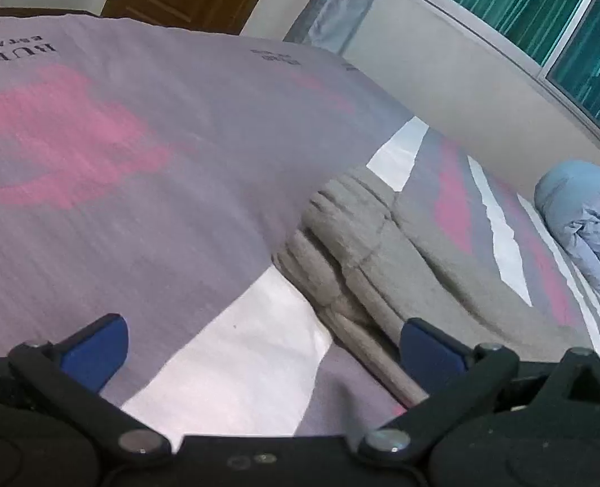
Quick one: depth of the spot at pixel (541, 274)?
Approximately 56 cm.
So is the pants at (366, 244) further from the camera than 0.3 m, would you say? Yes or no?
no
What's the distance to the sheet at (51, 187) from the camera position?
17 cm from the camera.
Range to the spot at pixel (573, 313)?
It's about 51 cm away.
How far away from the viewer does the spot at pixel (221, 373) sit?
The depth is 16 cm.
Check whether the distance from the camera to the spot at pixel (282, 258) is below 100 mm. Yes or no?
no
